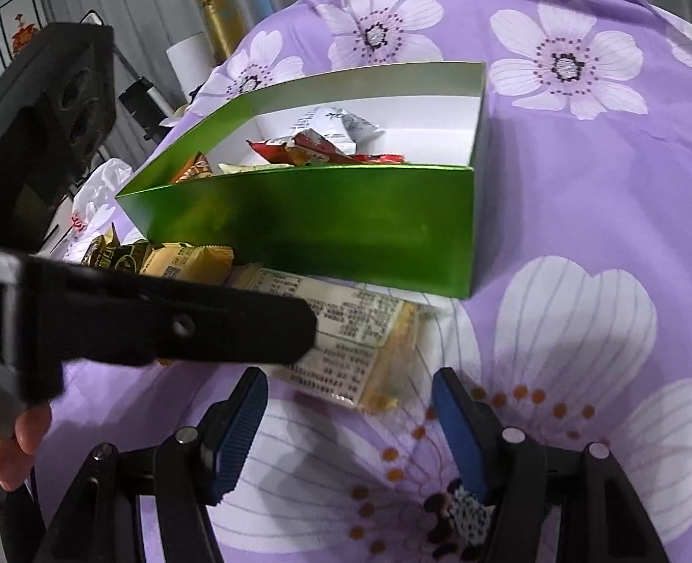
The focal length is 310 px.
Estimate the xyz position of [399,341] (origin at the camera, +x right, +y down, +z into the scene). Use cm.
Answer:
(2.0, 2.3, 11.7)

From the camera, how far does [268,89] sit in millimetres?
285

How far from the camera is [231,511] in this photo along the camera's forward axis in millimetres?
95

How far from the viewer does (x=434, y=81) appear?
0.22 metres

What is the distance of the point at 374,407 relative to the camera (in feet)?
0.35

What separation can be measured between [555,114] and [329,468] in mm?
377

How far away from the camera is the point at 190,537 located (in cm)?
3.9

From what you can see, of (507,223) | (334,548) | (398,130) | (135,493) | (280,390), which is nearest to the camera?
(135,493)

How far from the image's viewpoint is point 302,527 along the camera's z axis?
0.288 ft

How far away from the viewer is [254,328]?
0.228ft

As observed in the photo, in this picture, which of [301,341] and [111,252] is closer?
[301,341]

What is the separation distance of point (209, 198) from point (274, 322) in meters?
0.11

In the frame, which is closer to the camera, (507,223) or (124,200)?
(507,223)

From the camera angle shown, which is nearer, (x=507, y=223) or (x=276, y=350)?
(x=276, y=350)

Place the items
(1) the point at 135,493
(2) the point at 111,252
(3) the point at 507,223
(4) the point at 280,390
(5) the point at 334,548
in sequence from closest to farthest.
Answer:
(1) the point at 135,493 < (5) the point at 334,548 < (4) the point at 280,390 < (3) the point at 507,223 < (2) the point at 111,252

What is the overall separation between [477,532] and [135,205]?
27.4 centimetres

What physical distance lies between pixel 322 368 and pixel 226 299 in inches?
2.34

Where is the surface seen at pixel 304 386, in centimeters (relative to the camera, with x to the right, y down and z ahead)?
(-1.6, 4.0, 11.3)

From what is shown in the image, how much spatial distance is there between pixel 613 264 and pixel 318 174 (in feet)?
0.52

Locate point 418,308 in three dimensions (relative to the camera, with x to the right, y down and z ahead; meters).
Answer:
(0.031, 0.011, 0.131)

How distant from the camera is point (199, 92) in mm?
498

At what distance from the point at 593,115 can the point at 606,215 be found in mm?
200

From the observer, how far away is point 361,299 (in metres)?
0.13
